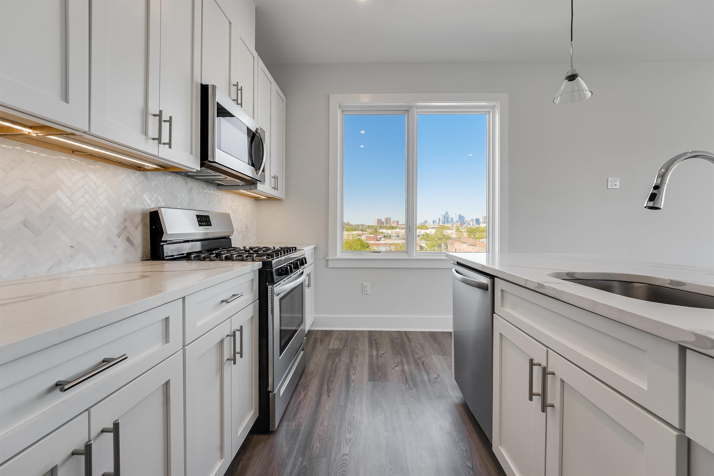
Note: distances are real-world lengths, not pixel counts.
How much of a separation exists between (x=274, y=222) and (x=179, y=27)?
6.39ft

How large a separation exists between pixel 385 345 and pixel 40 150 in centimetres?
249

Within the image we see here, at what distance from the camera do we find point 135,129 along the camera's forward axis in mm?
1141

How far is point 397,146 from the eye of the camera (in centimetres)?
326

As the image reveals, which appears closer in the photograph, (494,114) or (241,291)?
(241,291)

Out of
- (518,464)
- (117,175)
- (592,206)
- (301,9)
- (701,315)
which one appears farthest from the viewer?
(592,206)

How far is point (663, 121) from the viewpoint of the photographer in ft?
10.2

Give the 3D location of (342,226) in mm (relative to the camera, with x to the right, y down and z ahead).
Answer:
(-156, -120, 3283)

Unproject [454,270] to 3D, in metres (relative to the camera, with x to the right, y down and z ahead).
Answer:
(0.58, 0.19, 1.86)

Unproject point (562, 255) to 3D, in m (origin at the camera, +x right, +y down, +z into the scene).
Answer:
(1.22, 0.10, 1.84)

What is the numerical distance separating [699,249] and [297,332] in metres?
3.95

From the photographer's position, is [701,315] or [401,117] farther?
[401,117]

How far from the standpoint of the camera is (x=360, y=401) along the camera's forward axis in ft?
6.04

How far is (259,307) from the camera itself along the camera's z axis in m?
1.54

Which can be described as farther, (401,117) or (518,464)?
(401,117)

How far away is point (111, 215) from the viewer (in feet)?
4.57

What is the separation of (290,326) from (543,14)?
298cm

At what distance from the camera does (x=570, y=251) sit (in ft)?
10.3

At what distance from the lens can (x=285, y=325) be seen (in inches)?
68.7

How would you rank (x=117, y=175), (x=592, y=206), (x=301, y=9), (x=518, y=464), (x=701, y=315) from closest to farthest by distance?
(x=701, y=315) < (x=518, y=464) < (x=117, y=175) < (x=301, y=9) < (x=592, y=206)

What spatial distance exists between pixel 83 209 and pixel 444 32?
281 cm

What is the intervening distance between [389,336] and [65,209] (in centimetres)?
253

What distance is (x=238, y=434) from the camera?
1313 mm
